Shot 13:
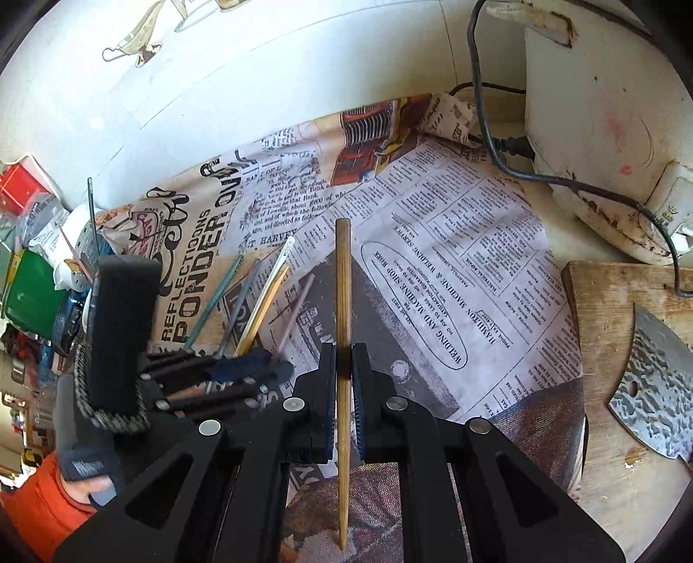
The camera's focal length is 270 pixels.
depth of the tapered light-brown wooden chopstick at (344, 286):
12.8 cm.
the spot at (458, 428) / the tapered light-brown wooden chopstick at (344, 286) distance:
8.2 cm.
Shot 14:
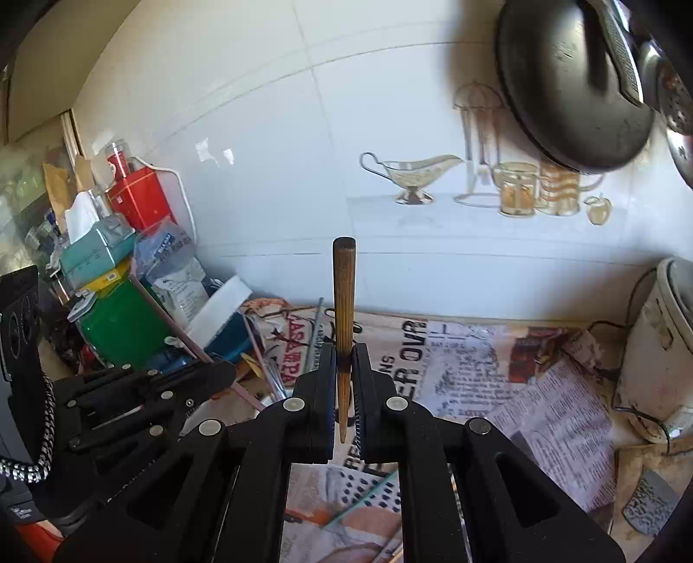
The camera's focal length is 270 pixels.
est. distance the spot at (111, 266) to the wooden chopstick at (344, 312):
55.9 cm.
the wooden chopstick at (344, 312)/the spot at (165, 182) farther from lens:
The spot at (165, 182).
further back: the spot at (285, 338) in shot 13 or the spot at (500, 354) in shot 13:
The spot at (285, 338) in shot 13.
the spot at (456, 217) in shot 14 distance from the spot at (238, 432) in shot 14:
35.4 cm.
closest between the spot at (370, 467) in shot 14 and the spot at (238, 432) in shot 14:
The spot at (238, 432) in shot 14.
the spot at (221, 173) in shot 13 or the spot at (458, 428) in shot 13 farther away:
The spot at (221, 173) in shot 13.
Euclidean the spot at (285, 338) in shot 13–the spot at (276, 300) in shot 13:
4.1 cm.
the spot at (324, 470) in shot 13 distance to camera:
16.6 cm.
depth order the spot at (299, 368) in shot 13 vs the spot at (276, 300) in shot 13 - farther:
The spot at (276, 300) in shot 13.
